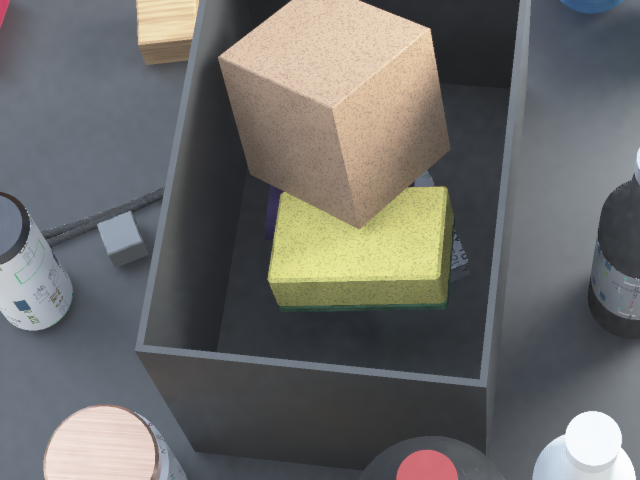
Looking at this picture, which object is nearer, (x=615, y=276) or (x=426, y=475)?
(x=426, y=475)

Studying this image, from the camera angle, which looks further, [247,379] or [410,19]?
[410,19]

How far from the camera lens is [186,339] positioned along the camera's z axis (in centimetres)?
109.2

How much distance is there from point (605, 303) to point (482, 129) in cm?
17.7

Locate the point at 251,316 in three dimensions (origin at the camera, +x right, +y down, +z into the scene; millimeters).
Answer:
(-48, 54, 1206)

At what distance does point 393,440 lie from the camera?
3.533 feet

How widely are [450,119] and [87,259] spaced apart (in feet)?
0.93

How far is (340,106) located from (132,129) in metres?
0.31

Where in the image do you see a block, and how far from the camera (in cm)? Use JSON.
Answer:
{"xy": [122, 239], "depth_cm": 121.2}

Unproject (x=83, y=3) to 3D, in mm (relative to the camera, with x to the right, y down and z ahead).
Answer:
(-182, -182, 1318)

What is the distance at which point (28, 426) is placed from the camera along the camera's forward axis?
119.3 cm

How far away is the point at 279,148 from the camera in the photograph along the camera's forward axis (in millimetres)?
1068

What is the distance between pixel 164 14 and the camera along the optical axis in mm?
1268

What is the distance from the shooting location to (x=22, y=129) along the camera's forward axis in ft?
4.21

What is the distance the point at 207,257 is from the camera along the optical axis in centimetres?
113.4

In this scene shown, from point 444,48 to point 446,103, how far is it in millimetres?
57

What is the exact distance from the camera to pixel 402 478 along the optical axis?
0.84m
